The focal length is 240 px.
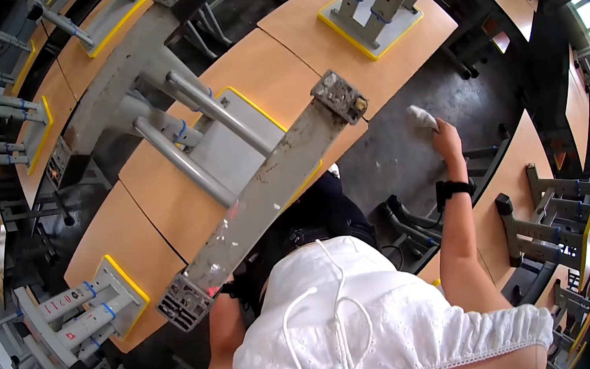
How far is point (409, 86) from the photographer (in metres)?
1.34

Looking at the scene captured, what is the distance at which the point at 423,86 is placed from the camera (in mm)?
1361

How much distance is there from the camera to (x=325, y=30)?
0.61 metres

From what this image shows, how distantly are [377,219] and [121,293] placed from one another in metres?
1.28

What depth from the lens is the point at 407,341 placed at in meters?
0.16

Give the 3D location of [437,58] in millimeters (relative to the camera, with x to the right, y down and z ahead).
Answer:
(1028, -890, 1309)

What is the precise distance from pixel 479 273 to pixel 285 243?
0.35 meters

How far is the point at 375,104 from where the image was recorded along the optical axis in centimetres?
65.0

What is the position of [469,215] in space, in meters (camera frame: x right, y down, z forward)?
(0.335, 0.056, 0.367)

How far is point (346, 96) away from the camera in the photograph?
0.21 meters

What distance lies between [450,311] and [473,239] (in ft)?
0.74

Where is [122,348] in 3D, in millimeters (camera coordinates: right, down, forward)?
(-700, 684, 625)

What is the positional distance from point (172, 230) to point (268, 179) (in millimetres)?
572

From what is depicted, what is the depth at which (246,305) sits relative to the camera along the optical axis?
19.31 inches

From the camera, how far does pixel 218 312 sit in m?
0.39

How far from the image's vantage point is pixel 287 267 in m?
0.39

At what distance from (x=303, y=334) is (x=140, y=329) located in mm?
820
